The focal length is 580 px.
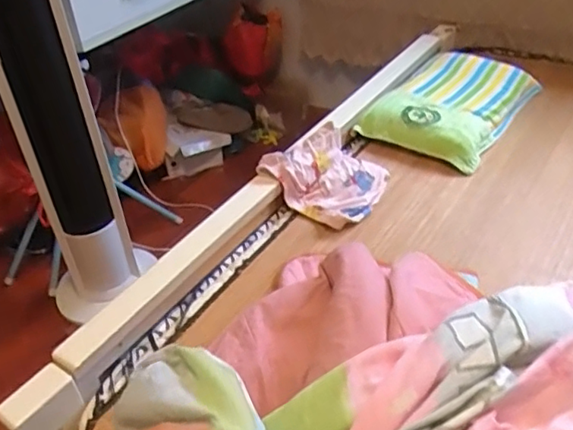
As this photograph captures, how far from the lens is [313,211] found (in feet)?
3.647

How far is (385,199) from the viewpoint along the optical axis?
114.2 cm

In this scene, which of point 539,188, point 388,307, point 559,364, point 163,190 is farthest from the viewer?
point 163,190

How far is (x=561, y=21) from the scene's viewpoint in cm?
157.3

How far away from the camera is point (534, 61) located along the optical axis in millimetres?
1599

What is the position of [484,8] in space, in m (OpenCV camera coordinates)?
(0.549, -0.574, 1.656)

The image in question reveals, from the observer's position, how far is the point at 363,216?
1.105m

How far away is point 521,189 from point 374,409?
69.1 cm

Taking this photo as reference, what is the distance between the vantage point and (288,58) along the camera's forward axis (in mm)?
2110

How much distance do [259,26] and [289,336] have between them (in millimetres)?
1404

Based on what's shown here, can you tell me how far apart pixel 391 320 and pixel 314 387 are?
136 millimetres

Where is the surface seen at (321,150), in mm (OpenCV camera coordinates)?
(69, -128, 1173)

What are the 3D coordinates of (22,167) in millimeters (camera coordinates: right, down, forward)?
(-719, -129, 1545)

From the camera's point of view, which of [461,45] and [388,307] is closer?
[388,307]

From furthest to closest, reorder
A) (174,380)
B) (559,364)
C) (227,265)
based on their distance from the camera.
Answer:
(227,265) → (559,364) → (174,380)

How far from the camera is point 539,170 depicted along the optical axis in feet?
4.004

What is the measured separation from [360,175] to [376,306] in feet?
1.471

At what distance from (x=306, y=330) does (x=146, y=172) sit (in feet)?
4.058

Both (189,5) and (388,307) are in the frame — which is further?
(189,5)

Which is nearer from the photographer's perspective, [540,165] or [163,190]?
[540,165]

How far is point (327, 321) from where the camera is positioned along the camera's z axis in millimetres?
817

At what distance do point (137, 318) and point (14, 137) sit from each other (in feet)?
2.734

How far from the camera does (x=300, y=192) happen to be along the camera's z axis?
1.128 meters
